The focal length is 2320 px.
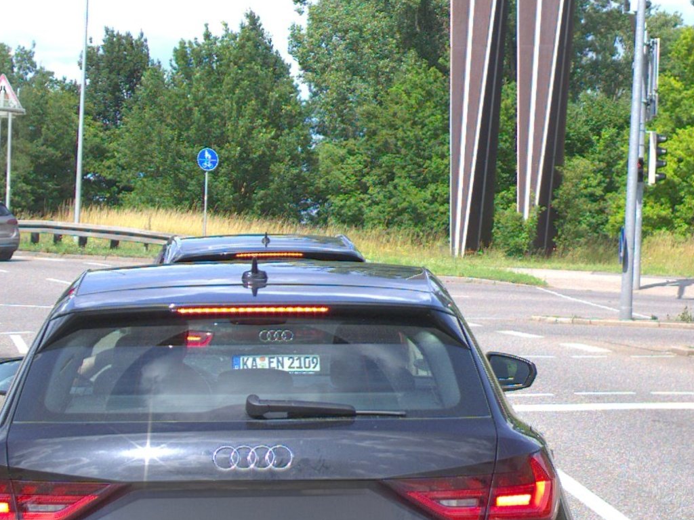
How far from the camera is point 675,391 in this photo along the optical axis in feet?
67.5

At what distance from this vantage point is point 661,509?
12302 mm

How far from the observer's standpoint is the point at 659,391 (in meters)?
20.4

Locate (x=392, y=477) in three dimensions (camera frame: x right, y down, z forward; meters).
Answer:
(0.11, 0.53, 5.67)

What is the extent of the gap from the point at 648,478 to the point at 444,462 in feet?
26.9

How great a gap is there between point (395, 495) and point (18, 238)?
48.4m

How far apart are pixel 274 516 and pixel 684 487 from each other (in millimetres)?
7978

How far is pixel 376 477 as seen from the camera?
5.73 meters

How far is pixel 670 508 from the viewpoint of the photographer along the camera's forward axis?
12.4 metres

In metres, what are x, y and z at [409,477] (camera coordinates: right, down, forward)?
(0.15, 0.53, 5.68)

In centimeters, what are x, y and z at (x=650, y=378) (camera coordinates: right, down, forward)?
(294, 114, 2255)

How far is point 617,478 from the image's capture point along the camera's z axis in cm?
1380

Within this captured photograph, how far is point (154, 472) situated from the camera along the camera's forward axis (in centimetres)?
580

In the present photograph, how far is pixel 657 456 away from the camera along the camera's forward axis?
1521 centimetres

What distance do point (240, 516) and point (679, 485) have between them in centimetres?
808

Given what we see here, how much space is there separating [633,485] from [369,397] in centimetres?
751

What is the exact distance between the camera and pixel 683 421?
17.8 meters
